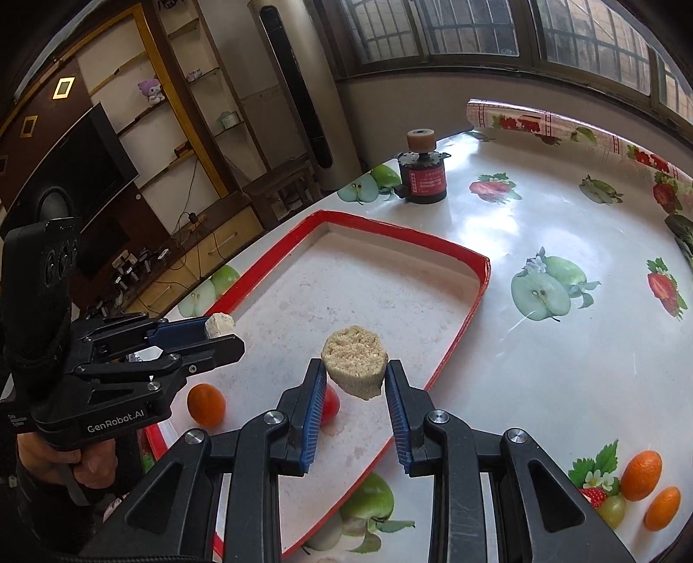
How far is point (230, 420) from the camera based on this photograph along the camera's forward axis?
7.48 inches

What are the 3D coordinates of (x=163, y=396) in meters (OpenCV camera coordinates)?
(-0.086, 0.044, 0.092)

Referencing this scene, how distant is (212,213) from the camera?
1649mm

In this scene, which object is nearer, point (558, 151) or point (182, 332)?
point (182, 332)

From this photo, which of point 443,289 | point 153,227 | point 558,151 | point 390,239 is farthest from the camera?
point 153,227

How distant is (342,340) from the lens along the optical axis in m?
0.115

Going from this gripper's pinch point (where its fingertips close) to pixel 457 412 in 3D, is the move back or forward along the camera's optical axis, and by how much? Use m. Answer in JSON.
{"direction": "forward", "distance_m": 0.028}

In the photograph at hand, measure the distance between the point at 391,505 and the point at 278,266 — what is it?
9.86 inches

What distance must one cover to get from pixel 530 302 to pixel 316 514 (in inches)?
9.10

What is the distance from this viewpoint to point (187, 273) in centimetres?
149.0

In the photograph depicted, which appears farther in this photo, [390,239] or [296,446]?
[390,239]

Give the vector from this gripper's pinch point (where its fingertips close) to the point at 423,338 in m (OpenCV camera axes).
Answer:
(0.052, -0.006, 0.069)

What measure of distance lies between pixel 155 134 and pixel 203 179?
1.823 feet

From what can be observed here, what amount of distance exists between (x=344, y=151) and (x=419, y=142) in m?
1.766

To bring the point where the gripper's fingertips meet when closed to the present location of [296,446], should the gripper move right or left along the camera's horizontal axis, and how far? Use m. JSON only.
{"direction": "left", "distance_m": 0.018}

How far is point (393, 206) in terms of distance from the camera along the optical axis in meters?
0.328

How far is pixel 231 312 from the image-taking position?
25.5 cm

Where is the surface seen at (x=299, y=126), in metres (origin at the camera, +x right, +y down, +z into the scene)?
(-0.380, -1.220, 1.581)

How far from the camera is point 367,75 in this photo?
130.9 cm

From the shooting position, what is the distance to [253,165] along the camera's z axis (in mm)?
1725

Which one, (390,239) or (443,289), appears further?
(390,239)

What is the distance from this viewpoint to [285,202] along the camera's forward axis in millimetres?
1798

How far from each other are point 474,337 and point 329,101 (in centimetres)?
189.5

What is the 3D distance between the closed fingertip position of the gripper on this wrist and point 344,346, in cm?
2.3

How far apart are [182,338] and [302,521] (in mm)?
154

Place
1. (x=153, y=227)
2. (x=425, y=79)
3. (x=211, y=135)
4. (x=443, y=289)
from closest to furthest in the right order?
(x=443, y=289)
(x=425, y=79)
(x=211, y=135)
(x=153, y=227)

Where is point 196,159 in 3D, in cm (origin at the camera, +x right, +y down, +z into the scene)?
(-113.8, -100.8, 149.3)
